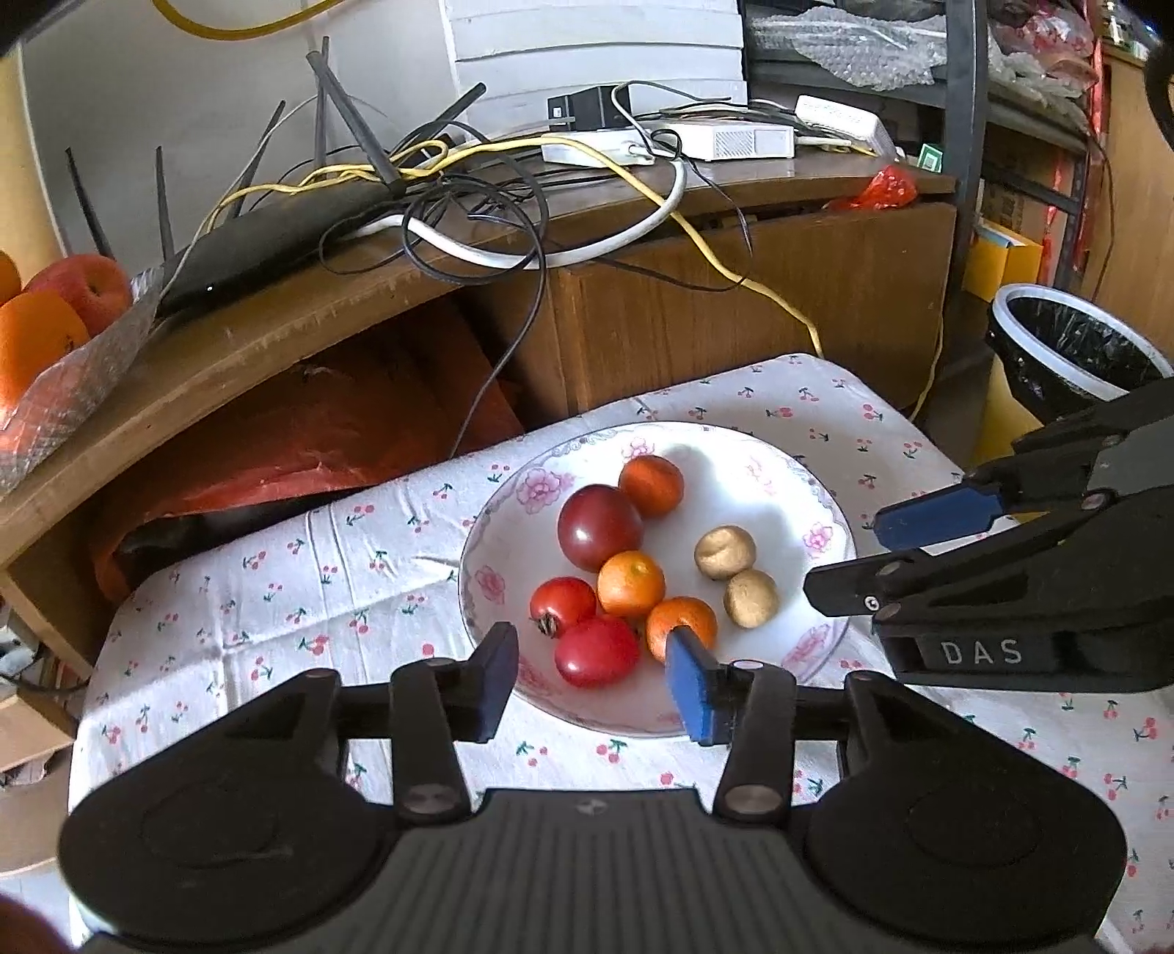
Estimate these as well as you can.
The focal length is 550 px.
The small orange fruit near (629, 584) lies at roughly 9 in from the camera.
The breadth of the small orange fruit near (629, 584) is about 1 in.
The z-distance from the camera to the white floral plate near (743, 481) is 11 in.
